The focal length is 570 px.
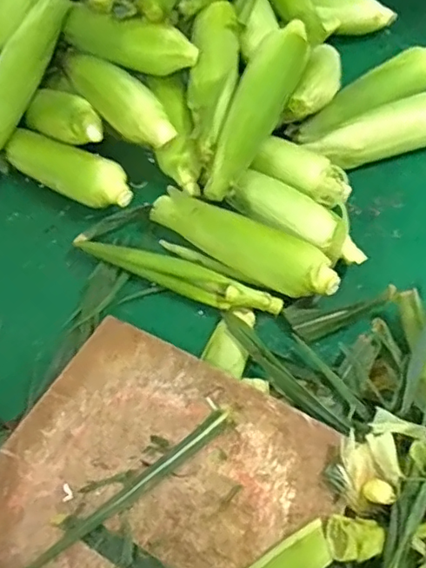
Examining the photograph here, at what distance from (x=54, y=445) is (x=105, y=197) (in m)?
0.30

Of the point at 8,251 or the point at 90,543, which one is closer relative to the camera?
the point at 90,543

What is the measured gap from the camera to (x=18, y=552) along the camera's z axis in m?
0.47

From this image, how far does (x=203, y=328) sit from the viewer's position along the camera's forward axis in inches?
24.36

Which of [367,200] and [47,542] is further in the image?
[367,200]

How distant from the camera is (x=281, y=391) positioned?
1.876 ft

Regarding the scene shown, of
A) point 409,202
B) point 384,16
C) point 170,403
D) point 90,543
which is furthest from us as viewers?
point 384,16

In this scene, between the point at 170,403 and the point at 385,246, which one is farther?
the point at 385,246

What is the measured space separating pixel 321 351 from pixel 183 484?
0.20 meters

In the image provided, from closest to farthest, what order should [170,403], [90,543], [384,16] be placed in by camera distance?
[90,543] → [170,403] → [384,16]

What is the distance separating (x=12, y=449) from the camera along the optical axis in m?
0.53

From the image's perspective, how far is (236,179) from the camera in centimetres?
66.8

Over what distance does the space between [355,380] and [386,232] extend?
0.19m

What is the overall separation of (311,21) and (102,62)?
289 mm

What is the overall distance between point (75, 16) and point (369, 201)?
0.42 metres

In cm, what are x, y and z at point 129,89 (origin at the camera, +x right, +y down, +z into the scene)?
(-10.1, -23.3, 69.4)

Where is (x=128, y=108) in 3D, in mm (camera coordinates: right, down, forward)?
(-99, -204, 678)

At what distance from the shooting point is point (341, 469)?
48.3 cm

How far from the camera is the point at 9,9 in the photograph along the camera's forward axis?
722 mm

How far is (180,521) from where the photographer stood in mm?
486

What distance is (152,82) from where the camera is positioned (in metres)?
0.74

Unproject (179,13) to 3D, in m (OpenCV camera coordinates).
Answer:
(-0.042, -0.338, 0.733)

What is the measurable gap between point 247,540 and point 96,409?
186mm
